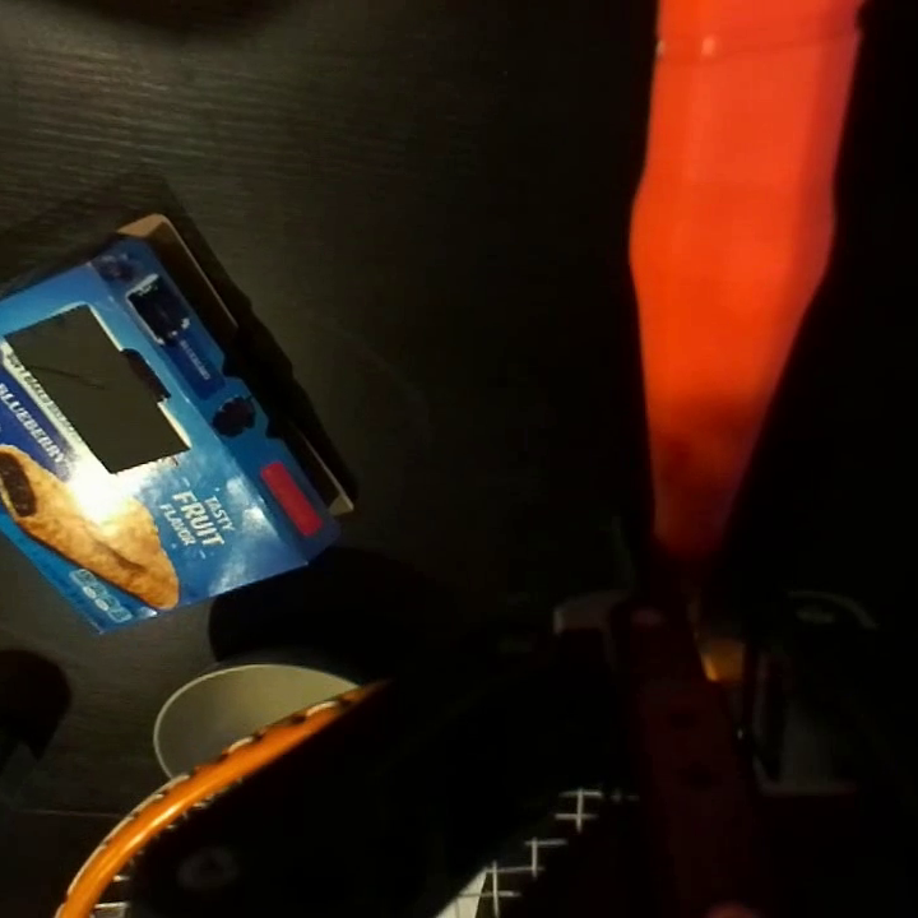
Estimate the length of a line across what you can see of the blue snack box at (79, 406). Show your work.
Real span ≈ 19.9 cm
Opposite edges: (5, 290), (202, 598)
Span in pixels = √((202 - 5)² + (598 - 290)²) = 366 px
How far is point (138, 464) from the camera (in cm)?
48.7
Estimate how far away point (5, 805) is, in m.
0.65
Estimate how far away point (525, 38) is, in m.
0.41
